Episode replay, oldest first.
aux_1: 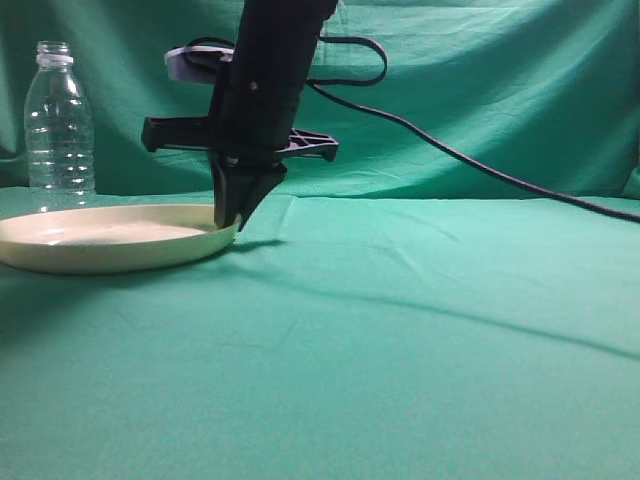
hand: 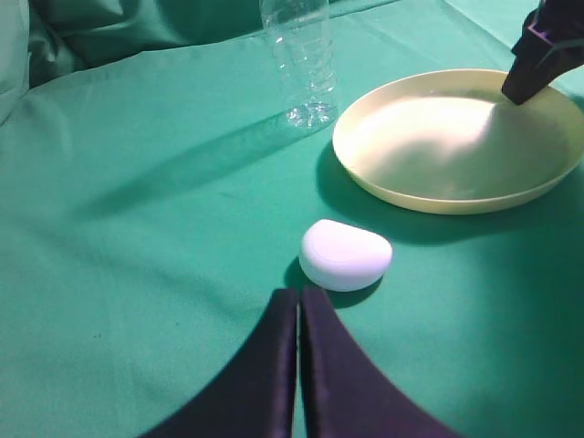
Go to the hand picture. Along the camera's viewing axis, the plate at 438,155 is 366 millimetres out.
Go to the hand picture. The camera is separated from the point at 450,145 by 371 millimetres.
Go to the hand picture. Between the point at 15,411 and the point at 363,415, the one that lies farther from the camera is the point at 15,411.
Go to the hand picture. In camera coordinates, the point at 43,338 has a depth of 327 millimetres.
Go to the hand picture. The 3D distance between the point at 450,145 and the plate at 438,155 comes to 15 millimetres.
